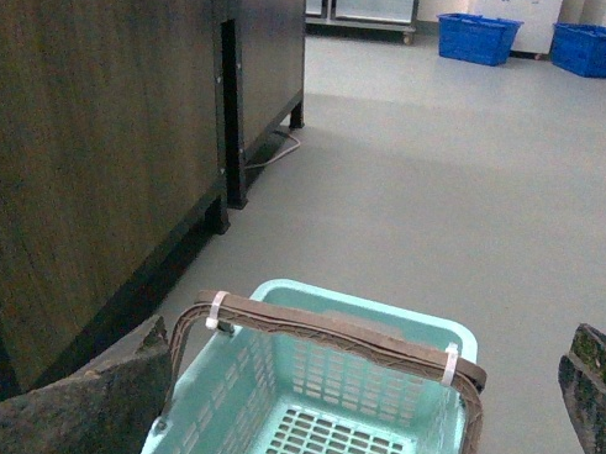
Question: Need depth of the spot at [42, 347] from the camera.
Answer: 55.1 centimeters

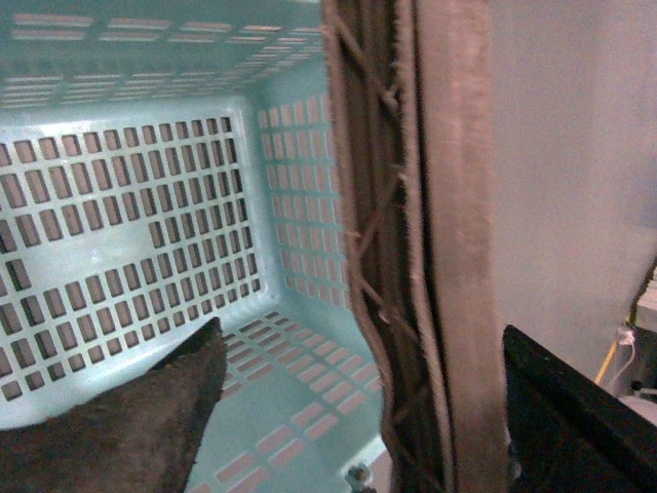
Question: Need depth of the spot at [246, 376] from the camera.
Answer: 33.2 centimeters

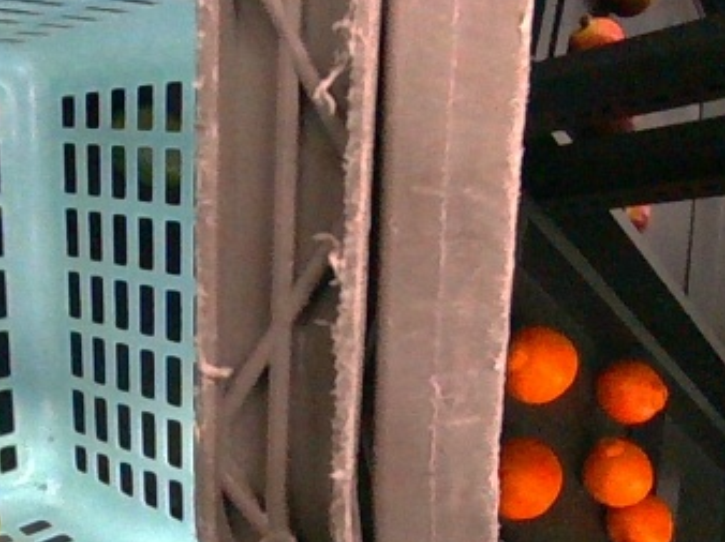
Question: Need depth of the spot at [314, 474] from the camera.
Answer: 7.8 centimeters

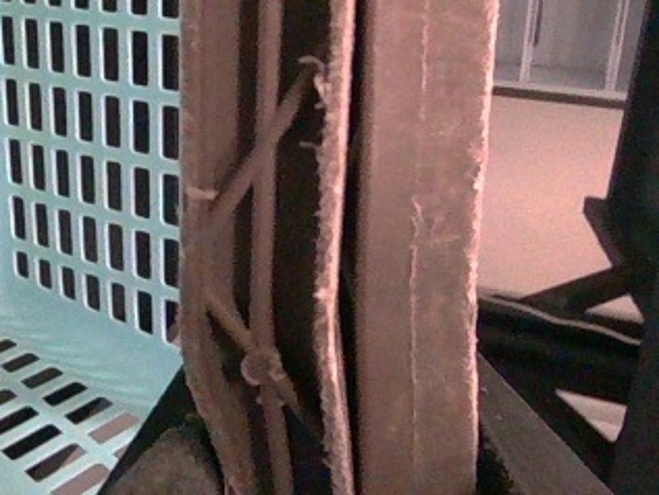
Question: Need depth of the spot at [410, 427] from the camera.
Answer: 7.7 centimeters

